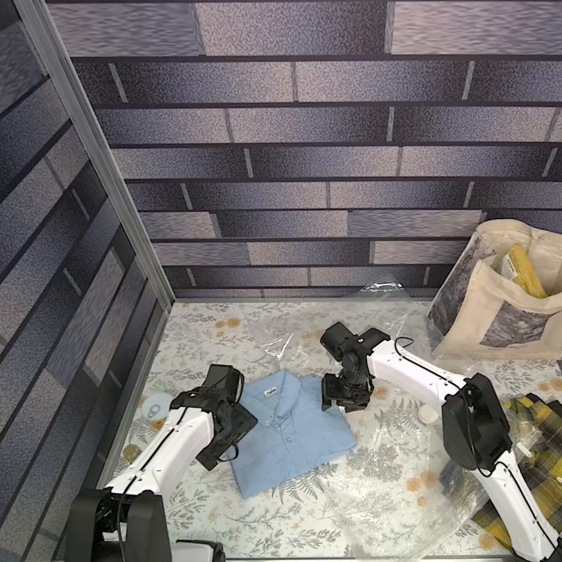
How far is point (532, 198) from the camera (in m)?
1.019
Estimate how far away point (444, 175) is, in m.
0.976
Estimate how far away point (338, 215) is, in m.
1.057
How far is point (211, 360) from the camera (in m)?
1.093
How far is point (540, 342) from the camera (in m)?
1.018
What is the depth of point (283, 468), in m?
0.884
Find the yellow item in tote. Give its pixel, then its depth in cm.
(515, 266), 99.1 cm
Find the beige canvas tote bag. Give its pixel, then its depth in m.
(502, 289), 0.891 m
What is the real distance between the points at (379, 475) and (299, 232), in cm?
65.9
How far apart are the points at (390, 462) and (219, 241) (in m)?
0.737
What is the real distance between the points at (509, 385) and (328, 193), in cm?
67.9
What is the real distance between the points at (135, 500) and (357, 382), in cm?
48.1
